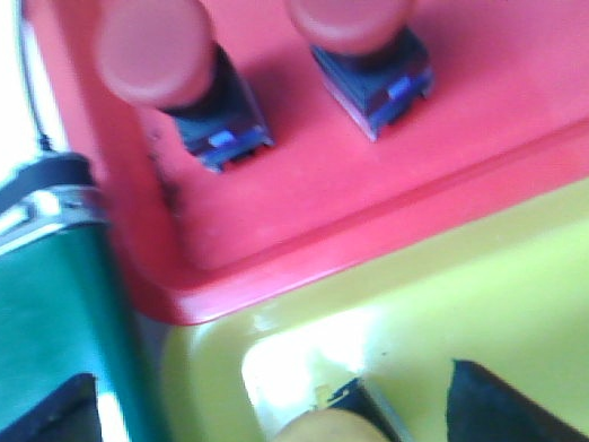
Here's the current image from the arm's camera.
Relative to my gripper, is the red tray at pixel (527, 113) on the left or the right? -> That's right.
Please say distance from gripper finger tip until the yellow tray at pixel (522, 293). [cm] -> I estimate 13.5 centimeters.
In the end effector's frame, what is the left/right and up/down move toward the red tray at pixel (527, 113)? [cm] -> Go 9.7 centimeters to the right and 4.7 centimeters up.
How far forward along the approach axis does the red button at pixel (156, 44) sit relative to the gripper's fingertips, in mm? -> Close to 84 millimeters.
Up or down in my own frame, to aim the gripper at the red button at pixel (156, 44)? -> Move the gripper up.
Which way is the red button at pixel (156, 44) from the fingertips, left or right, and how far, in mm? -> Roughly 38 millimeters to the left.
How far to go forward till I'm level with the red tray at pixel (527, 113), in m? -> Roughly 0.128 meters.
